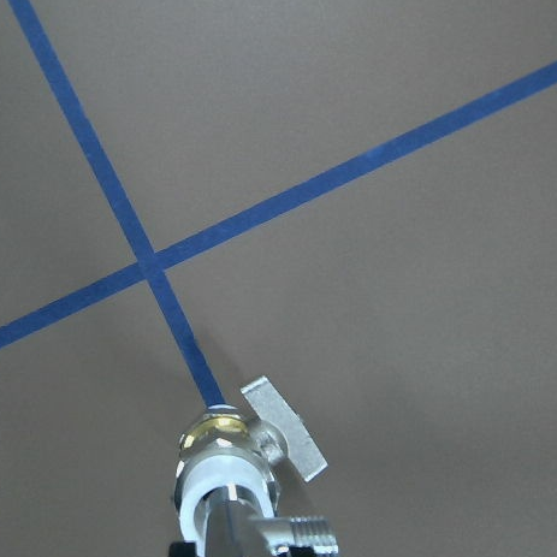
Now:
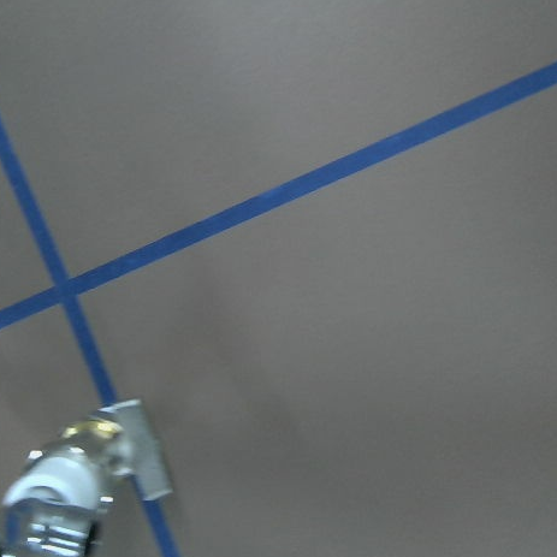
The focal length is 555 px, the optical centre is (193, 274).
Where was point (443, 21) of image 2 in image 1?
out of view
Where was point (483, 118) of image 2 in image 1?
out of view
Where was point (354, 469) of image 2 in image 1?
out of view
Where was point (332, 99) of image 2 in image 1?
out of view
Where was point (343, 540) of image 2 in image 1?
out of view
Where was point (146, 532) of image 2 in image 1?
out of view
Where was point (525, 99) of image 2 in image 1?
out of view
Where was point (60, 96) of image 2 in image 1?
out of view
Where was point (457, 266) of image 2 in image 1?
out of view
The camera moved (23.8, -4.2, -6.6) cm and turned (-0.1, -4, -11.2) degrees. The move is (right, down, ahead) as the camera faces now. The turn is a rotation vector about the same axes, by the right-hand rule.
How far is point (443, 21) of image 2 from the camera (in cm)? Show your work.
In image 1: out of view, so can't triangulate
Depth by eye ≈ 30.3 cm
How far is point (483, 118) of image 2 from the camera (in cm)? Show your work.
In image 1: out of view, so can't triangulate
Depth by eye ≈ 30.2 cm
